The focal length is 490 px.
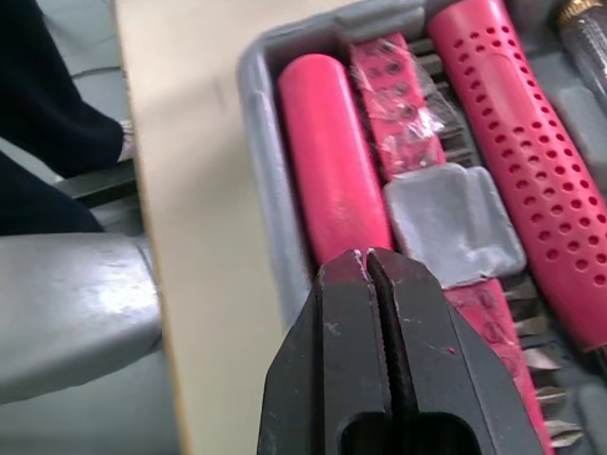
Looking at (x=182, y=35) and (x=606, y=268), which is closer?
(x=606, y=268)

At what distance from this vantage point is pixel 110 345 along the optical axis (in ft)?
0.959

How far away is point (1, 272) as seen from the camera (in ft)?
0.872

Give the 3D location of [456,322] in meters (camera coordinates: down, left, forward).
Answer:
(0.013, -0.022, 0.068)

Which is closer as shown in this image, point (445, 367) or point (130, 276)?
point (445, 367)

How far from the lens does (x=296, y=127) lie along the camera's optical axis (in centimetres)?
13.5

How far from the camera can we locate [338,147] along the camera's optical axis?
0.129 meters

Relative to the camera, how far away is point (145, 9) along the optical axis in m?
0.190

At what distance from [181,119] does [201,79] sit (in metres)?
0.017

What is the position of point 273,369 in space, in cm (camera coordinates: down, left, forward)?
(1.9, 0.4, 6.4)

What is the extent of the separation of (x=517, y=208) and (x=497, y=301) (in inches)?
0.95

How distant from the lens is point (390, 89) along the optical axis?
0.448ft

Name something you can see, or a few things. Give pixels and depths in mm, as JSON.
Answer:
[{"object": "pink handle", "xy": [329, 151], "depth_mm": 129}]

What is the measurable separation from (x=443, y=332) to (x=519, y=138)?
75 mm

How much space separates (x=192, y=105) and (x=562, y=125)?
116 millimetres

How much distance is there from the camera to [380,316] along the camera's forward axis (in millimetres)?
72

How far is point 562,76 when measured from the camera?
0.136 meters

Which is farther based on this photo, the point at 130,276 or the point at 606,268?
the point at 130,276
